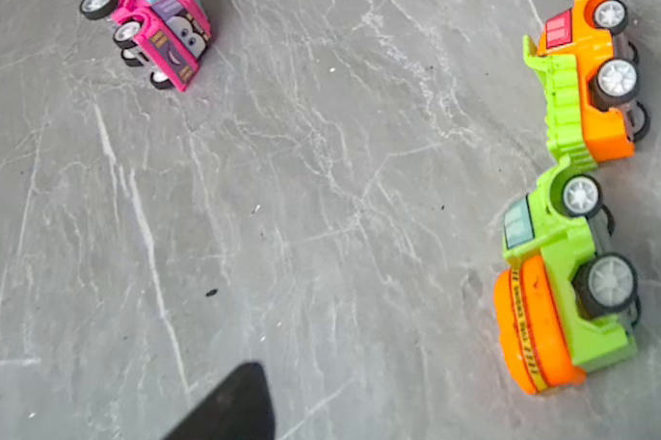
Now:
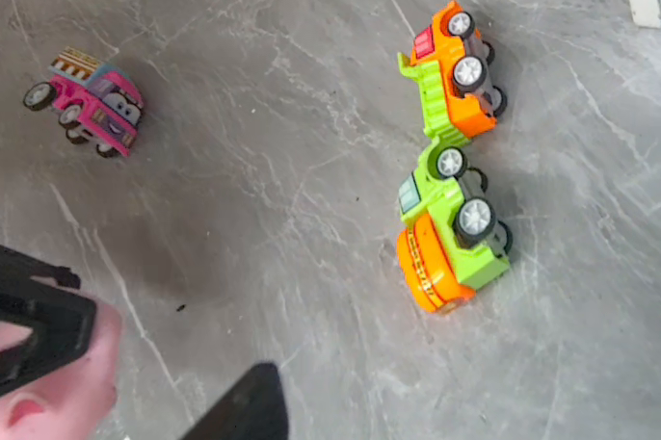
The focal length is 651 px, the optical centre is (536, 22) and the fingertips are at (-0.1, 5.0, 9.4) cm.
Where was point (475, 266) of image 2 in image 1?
[600, 347]
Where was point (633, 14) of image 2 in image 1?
out of view
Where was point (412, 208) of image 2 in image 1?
[522, 244]
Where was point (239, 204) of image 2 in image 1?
[299, 180]
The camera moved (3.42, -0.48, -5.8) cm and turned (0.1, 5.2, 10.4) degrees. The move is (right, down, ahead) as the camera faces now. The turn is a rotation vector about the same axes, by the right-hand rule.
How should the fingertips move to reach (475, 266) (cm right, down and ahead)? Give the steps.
Match in image 1: (600, 347)
Lens distortion: small
Without the rotation = (600, 347) rotated by (-0.1, -5.2, -10.4) degrees = (598, 334)
Shift in x = 598 − 475 = 123 px
Pixels from centre = 598 − 536 = 62 px
Depth = (focal length × move right − pixels from centre × move ahead) ÷ shift = (651 × 3.42 − 62 × (-5.8)) ÷ 123 = (2226.42 − (-359.6)) ÷ 123 = 2586.02 ÷ 123 = 21.0 cm
Right of the camera ≈ -2.0 cm
Down from the camera ≈ 7.4 cm
From the fingertips = (right, down, depth) − fingertips = (-2.0, 7.4, 21.0) − (-0.1, 5.0, 9.4) = (-1.9, 2.4, 11.6) cm
Between the fingers? no
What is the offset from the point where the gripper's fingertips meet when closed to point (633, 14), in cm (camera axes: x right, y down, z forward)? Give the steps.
Match in image 1: out of view, so can't triangulate
Depth by eye ≈ 26.0 cm
Right of the camera = (x − centre x) × depth ÷ focal length = (633 − 536) × 26.0 ÷ 651 = 3.9 cm
Down from the camera = (y − centre y) × depth ÷ focal length = (14 − 22) × 26.0 ÷ 651 = -0.3 cm
From the fingertips = (right, down, depth) − fingertips = (3.9, -0.3, 26.0) − (-0.1, 5.0, 9.4) = (4.0, -5.3, 16.6) cm
Between the fingers? no
